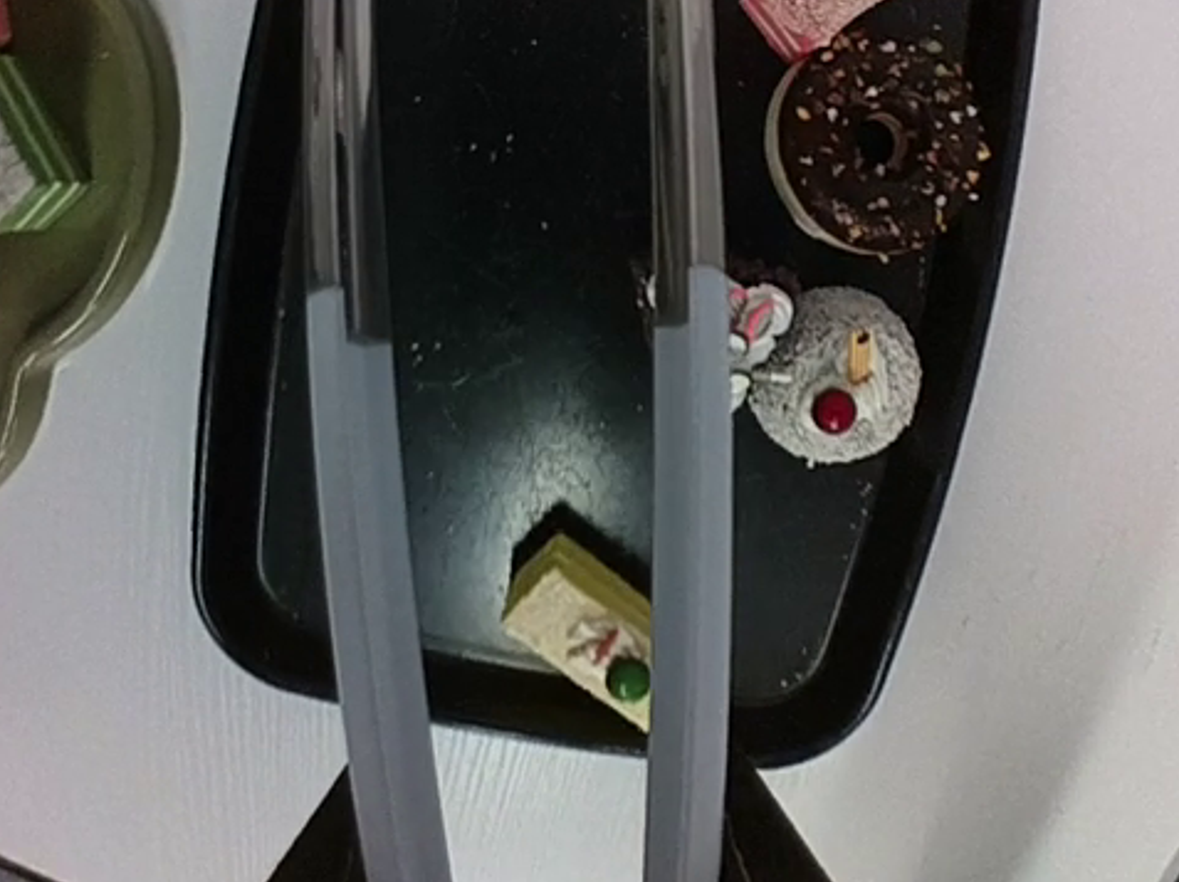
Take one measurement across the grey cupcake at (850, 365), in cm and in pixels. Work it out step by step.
Real size: about 5.5 cm
Opposite edges: (792, 456), (888, 306)
Size in pixels = sqrt((888 - 792)^2 + (456 - 306)^2) = 178 px
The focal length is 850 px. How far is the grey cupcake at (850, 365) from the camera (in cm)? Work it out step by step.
Depth = focal length * real size / size in pixels = 850 * 5.5 / 178 = 26.3 cm
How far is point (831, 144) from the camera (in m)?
0.230
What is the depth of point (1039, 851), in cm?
30.0
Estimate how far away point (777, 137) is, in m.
0.240
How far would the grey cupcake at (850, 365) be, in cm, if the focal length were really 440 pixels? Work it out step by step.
Depth = focal length * real size / size in pixels = 440 * 5.5 / 178 = 13.6 cm
